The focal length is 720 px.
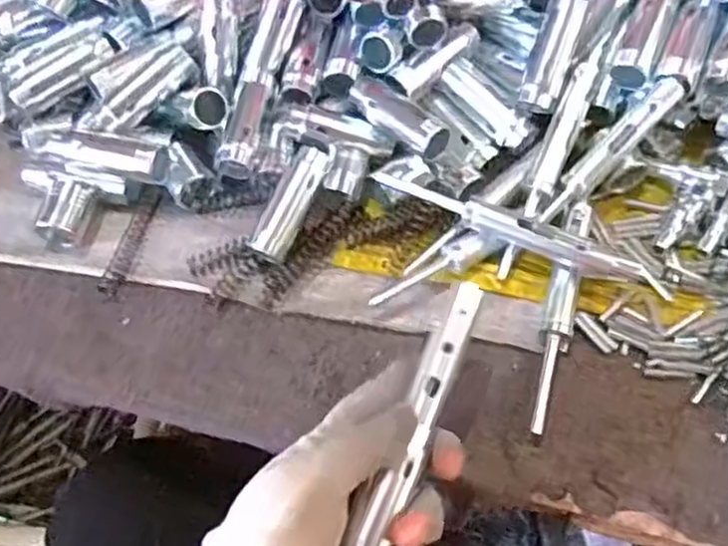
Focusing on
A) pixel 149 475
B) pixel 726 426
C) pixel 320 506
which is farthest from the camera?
pixel 149 475

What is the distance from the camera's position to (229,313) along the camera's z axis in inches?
16.79

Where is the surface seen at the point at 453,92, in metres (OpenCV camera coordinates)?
(0.057, -0.115, 0.454)

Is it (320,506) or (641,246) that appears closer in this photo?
(320,506)

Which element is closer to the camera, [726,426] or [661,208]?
[726,426]

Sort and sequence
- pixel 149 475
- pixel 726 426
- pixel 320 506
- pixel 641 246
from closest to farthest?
pixel 320 506
pixel 726 426
pixel 641 246
pixel 149 475

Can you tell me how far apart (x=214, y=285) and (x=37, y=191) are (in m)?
0.133

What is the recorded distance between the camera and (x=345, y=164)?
0.450 m

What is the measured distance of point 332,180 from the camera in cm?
44.7

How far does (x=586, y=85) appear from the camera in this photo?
1.425 feet

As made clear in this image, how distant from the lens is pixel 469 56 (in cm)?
47.4

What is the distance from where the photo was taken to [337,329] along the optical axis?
0.419m

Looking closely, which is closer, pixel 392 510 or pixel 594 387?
pixel 392 510

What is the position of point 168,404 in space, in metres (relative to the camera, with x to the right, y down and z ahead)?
(-0.110, 0.074, 0.409)

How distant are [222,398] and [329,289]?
8.7cm

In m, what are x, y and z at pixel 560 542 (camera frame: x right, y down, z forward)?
(0.245, 0.336, 0.885)

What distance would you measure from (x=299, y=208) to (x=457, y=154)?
0.359ft

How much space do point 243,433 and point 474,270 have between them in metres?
0.161

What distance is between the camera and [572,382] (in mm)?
395

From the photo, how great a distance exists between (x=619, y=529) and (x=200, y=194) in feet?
1.026

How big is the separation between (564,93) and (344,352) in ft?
0.679

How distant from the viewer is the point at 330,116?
17.96 inches

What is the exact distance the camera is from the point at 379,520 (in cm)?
31.4
